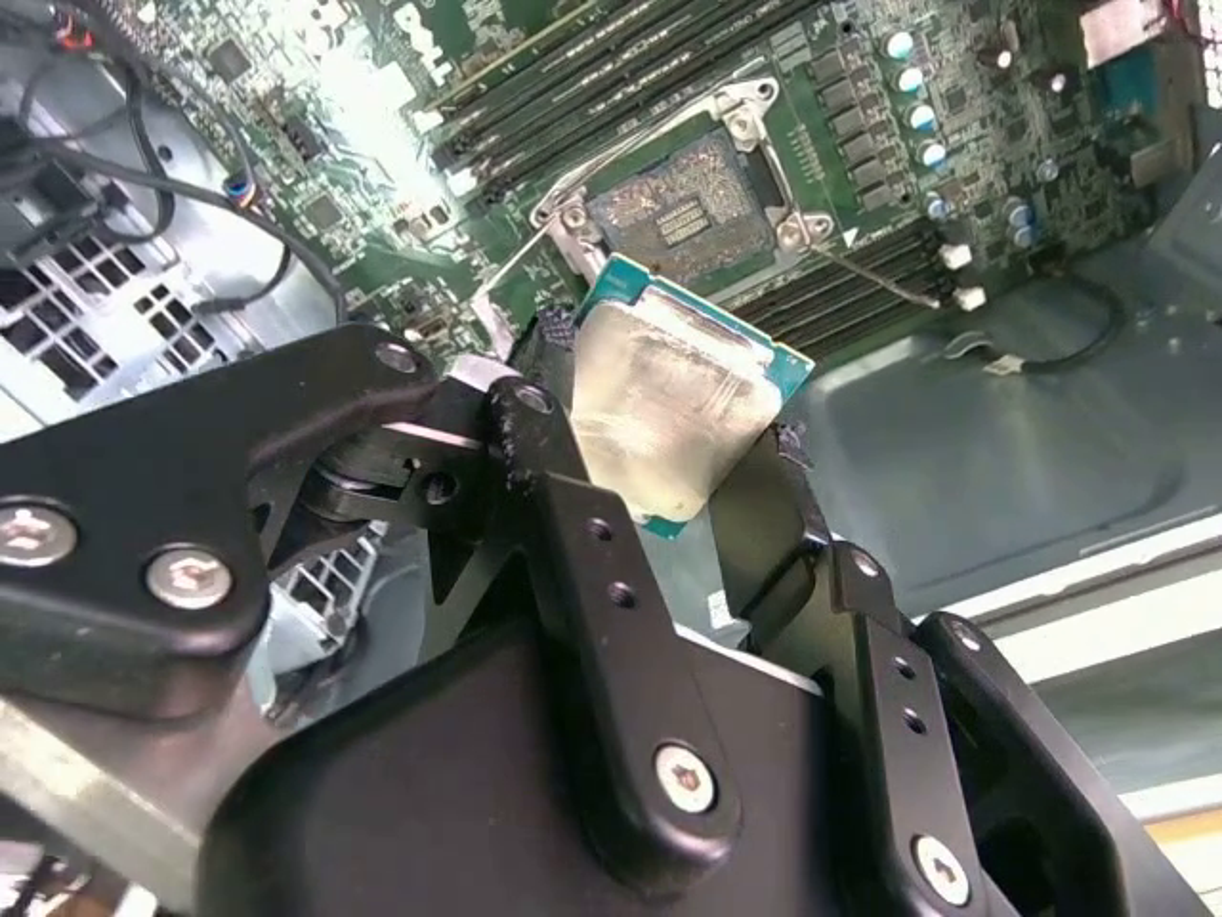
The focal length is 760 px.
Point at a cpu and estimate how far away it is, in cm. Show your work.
Pixel: (669, 409)
Endpoints: (574, 355), (745, 452)
Span in the image = √((745 − 574)² + (452 − 355)²) = 197 px
True span ≈ 3.9 cm
Distance from the camera = focal length × true span ÷ span in the image = 760 × 3.9 ÷ 197 = 15.0 cm
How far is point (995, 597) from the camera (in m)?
0.205
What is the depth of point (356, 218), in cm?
29.8
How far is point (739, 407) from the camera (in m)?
0.145
